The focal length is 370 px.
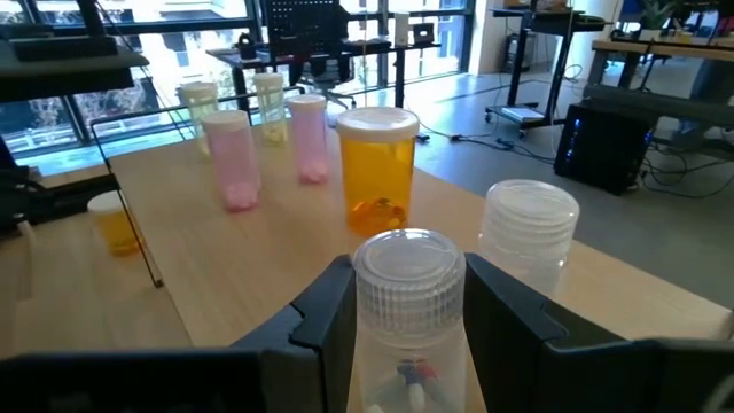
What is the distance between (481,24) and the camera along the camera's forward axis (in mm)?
4496

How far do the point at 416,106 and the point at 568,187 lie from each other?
1.967m

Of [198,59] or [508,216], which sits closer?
[508,216]

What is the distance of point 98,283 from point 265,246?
12.09 inches

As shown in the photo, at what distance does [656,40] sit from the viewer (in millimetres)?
2290

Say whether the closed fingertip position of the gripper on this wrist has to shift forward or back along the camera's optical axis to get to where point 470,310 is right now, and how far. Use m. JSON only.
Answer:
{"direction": "back", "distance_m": 0.018}

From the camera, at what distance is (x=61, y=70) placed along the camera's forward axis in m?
0.754

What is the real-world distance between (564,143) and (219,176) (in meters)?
2.714

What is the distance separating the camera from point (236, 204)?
0.809 ft

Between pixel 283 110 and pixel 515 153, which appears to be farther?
pixel 515 153

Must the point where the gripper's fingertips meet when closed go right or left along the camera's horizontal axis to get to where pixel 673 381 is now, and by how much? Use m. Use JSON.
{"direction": "right", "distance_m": 0.020}

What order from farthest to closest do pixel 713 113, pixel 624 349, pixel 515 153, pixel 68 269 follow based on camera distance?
pixel 515 153 > pixel 713 113 > pixel 68 269 > pixel 624 349

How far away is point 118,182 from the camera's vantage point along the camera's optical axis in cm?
28.6

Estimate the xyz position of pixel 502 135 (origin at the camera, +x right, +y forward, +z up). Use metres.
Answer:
(1.092, 3.196, 0.614)

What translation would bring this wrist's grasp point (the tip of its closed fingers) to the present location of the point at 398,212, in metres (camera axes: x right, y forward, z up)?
(0.003, 0.112, 0.015)

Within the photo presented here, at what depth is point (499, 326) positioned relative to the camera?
0.076 meters

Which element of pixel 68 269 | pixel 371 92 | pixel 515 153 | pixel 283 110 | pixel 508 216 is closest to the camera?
pixel 508 216

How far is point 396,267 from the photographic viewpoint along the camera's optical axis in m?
0.098

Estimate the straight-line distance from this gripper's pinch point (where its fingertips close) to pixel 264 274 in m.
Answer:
0.109

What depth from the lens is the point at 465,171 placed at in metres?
2.656

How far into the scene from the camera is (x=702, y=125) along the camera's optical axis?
2.275 metres

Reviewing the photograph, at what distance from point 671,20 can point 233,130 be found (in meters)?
3.308

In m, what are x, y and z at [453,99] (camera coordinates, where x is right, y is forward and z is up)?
(0.879, 4.197, 1.217)

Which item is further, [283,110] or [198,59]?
[198,59]

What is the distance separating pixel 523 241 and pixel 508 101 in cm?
384.9

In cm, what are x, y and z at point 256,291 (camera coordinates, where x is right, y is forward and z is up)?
(-5.8, 18.2, -4.1)

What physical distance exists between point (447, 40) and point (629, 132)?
9.732 ft
